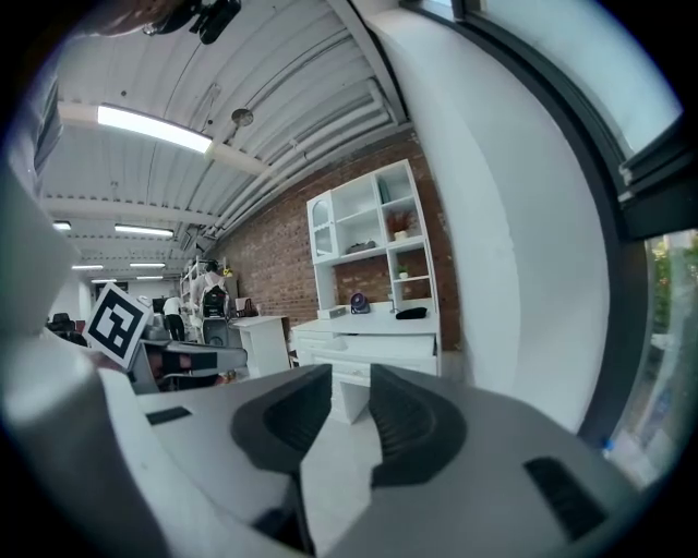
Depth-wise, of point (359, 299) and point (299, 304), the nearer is point (359, 299).
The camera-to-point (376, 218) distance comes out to 1.41 meters.
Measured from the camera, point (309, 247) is 1.96 meters away.
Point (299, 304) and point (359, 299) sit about 0.95 meters from each other.
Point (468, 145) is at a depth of 0.29 meters.
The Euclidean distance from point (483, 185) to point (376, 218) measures 1.16 meters.
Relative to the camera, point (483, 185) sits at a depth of 0.30 meters.
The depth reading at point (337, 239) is 1.39 meters.
